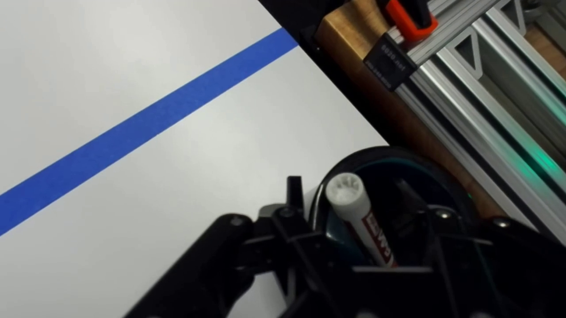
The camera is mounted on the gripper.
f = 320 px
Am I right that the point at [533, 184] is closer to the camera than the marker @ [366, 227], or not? Nope
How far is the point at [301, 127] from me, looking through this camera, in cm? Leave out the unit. 27.9
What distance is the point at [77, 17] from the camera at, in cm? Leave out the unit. 26.4
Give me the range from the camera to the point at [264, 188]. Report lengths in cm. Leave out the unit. 25.6
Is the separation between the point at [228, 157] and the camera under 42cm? Yep
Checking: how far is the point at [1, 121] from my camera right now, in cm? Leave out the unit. 23.0
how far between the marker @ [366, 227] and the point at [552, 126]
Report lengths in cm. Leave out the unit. 22.3
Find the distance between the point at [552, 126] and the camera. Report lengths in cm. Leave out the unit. 27.7
